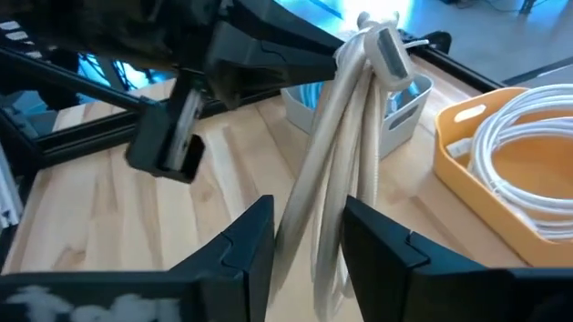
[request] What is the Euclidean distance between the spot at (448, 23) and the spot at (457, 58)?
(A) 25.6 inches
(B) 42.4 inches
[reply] A
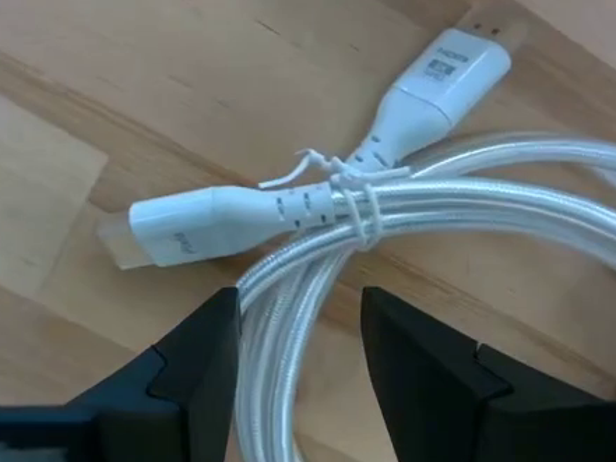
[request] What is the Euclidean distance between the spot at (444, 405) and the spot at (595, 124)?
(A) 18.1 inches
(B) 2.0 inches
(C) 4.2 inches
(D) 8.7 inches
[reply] C
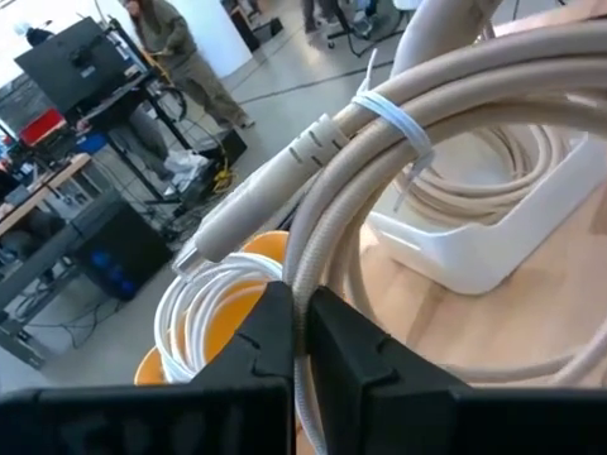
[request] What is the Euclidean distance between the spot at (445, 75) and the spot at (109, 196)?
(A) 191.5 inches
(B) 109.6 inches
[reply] B
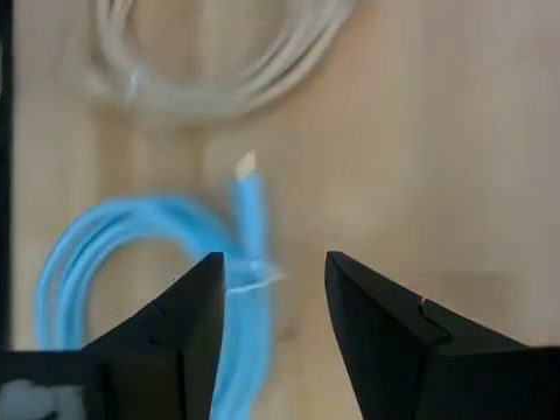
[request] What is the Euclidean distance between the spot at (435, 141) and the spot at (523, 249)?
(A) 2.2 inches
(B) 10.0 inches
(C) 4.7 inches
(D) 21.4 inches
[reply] A
